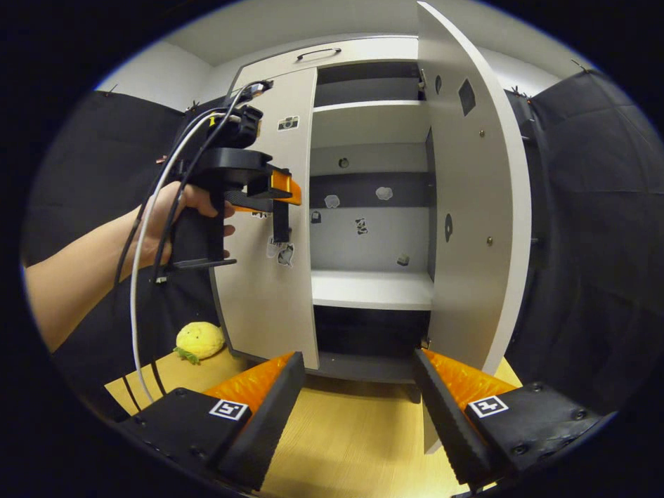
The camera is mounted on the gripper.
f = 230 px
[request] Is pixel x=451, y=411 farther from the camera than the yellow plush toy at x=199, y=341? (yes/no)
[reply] No
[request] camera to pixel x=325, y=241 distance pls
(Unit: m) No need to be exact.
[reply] 0.68 metres
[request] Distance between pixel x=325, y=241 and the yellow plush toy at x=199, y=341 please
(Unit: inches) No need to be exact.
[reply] 23 inches
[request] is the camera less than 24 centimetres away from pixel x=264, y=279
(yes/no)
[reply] No
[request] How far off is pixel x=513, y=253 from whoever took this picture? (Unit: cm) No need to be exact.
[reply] 11 centimetres
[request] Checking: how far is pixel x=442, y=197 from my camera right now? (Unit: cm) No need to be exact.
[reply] 30 centimetres
